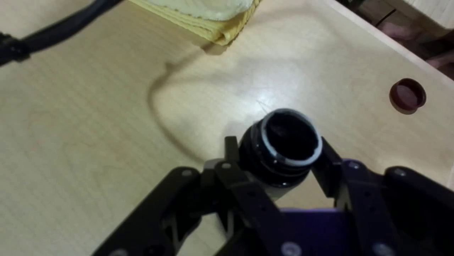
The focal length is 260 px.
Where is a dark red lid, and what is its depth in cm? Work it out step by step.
Position in the image: (407, 92)
Edge pixels: (399, 81), (416, 108)
Size in the image = sqrt((416 - 399)^2 + (108 - 81)^2) = 32 px
True size ≈ 4.0 cm
Depth = focal length * true size / size in the image = 260 * 4.0 / 32 = 32.5 cm
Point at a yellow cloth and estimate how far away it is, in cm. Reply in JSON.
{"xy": [220, 31], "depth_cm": 28.9}
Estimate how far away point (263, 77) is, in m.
0.31
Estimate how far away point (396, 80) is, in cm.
33.9
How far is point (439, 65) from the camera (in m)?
1.38
